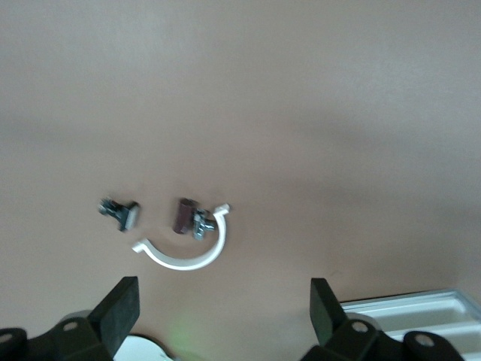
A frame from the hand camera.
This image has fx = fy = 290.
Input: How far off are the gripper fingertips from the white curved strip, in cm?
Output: roughly 43 cm
